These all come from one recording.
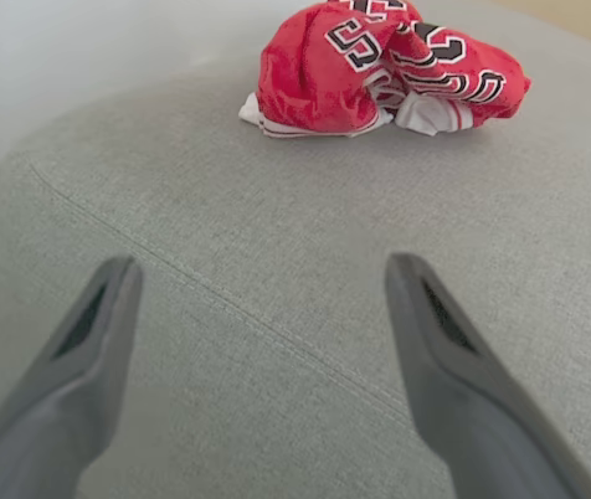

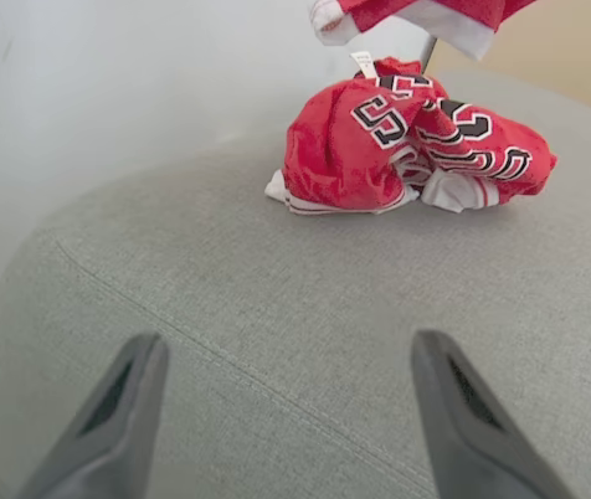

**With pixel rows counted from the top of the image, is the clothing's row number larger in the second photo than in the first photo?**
Yes.

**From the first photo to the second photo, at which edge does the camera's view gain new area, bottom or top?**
Top.

